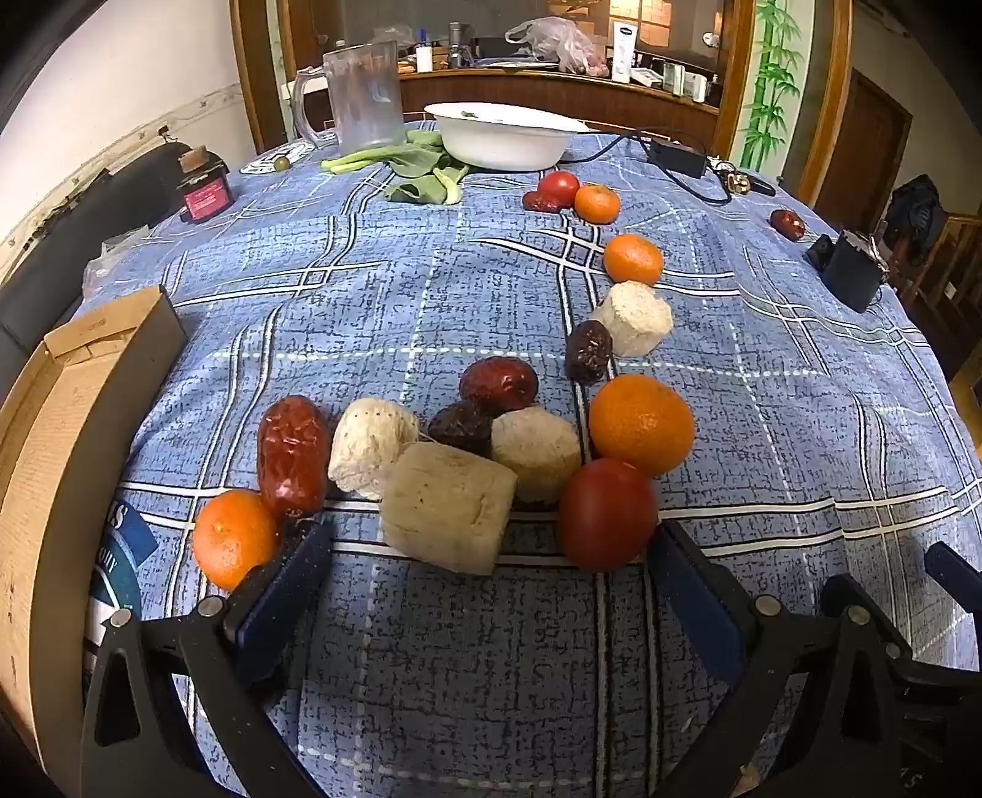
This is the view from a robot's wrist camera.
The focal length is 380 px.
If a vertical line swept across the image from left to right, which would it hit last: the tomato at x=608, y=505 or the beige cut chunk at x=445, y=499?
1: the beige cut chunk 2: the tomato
2

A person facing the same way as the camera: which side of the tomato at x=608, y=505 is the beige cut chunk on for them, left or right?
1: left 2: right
1

